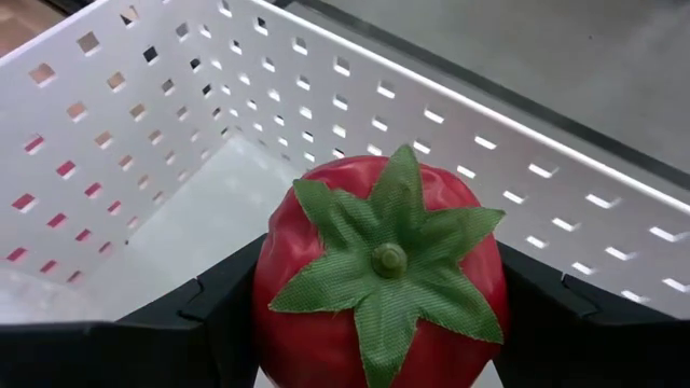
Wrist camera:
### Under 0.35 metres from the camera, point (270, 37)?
Yes.

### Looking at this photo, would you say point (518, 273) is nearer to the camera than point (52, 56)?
Yes.

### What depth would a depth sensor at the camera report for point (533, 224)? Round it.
0.14 metres.

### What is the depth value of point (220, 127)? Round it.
0.23 metres.

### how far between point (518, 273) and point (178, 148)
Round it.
0.19 metres.

